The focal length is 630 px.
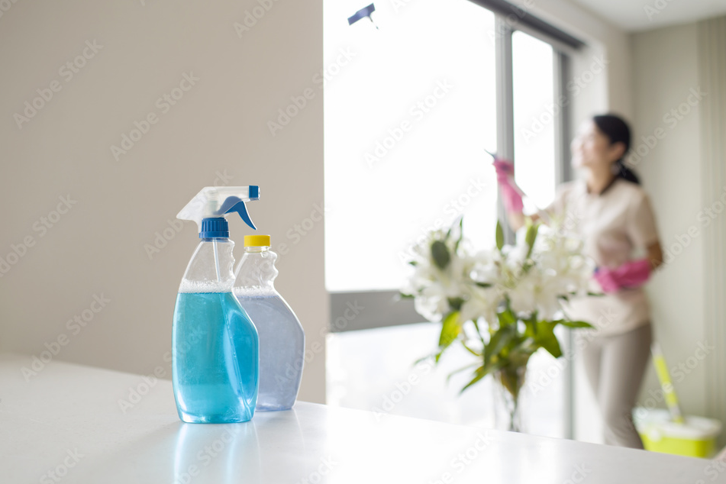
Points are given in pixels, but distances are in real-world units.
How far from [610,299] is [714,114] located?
61.9 inches

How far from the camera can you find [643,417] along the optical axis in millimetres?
3193

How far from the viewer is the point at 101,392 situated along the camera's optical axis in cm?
79

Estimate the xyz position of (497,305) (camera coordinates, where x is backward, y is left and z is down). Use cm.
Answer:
(-100, -21, 10)

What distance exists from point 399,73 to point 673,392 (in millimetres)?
2345

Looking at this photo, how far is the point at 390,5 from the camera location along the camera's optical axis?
6.84 ft

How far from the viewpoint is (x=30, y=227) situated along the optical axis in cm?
108

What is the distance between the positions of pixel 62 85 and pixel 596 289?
1.97 meters

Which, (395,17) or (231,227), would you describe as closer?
(231,227)

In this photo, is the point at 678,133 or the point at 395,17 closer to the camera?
the point at 395,17

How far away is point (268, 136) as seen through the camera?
4.92 feet

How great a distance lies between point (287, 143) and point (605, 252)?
1454 millimetres

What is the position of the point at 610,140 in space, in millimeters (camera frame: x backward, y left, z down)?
(-2451, -963, -397)

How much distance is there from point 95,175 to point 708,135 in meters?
3.19

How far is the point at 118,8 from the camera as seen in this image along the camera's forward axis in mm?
1201

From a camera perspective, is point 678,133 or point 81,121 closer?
point 81,121

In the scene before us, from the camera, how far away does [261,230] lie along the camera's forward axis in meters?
1.47

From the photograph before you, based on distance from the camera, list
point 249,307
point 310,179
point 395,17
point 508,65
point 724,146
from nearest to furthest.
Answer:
1. point 249,307
2. point 310,179
3. point 395,17
4. point 508,65
5. point 724,146

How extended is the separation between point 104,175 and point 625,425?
1.96 meters

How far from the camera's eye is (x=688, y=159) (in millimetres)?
3382

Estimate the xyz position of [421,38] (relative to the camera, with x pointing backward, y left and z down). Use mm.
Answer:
(-2297, -215, -745)

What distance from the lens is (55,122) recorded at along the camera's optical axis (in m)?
1.10

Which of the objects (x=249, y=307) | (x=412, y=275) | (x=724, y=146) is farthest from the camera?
(x=724, y=146)
